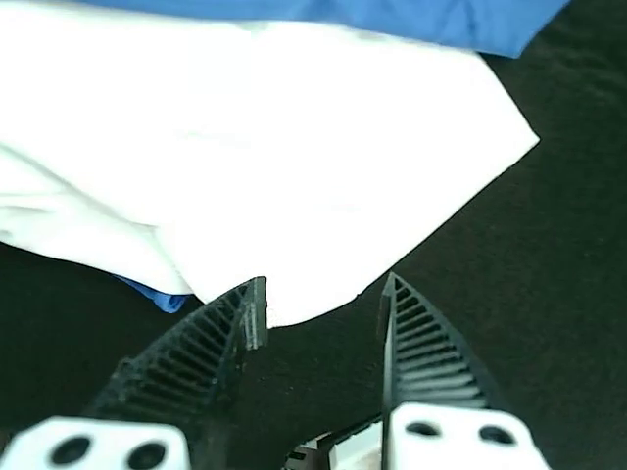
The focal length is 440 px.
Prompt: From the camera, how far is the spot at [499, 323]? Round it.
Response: Around 26 cm

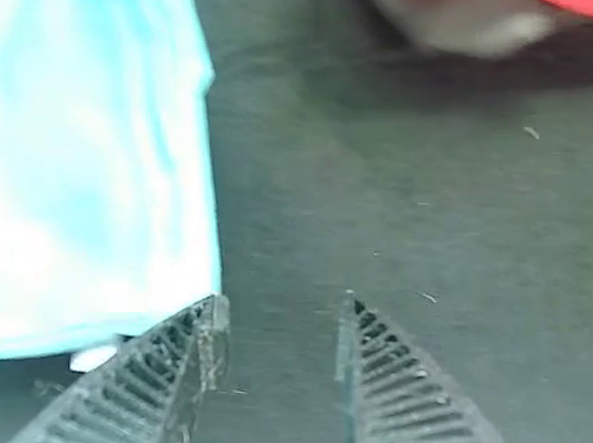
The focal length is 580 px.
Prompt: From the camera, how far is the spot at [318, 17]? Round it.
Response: Around 22 cm

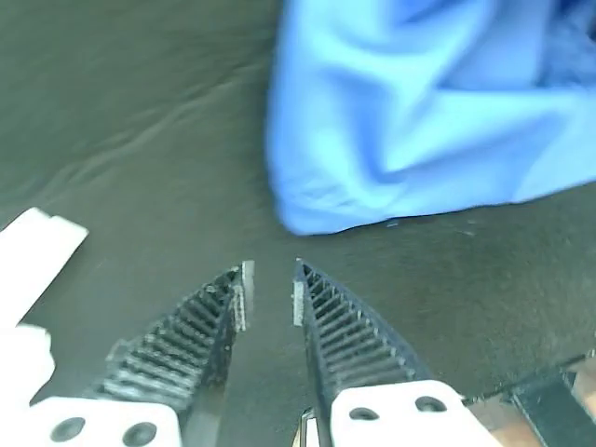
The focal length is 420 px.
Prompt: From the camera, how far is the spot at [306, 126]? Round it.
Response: Around 20 cm

